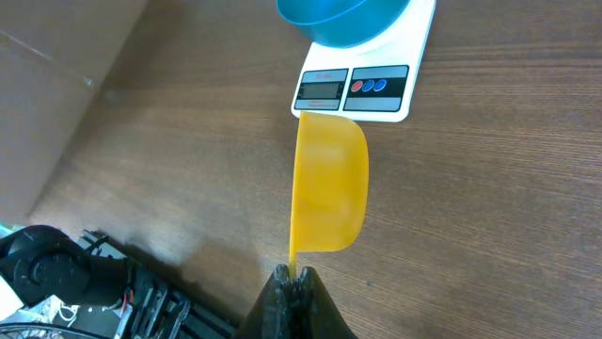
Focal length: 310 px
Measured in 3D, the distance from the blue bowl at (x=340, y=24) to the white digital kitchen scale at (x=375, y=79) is 7.6 centimetres.
